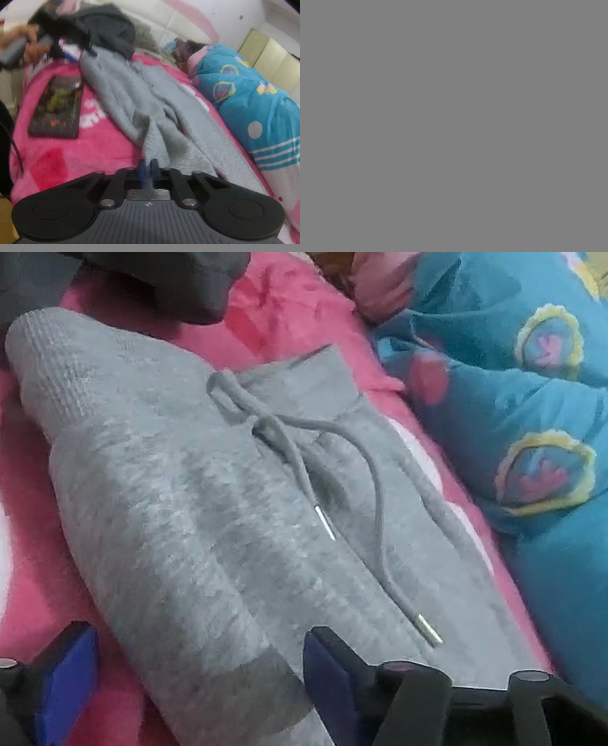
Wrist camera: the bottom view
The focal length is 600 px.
- Report the depth value at pixel (437, 259).
- 69.8 centimetres
- How far from the camera would you say pixel (535, 645) is?
- 57.0 centimetres
- Measure how far pixel (122, 378) and pixel (180, 428) are from each other.
- 2.5 centimetres
- What's the distance to pixel (122, 378) from the camera position?
- 18.5 centimetres
- Could you figure out which of pixel (180, 428) and pixel (252, 338) is farther away?
- pixel (252, 338)
- Could you estimate how far pixel (371, 449) is from the camera?
- 39.3 centimetres
- distance from camera to pixel (375, 502)?
- 34.0 centimetres
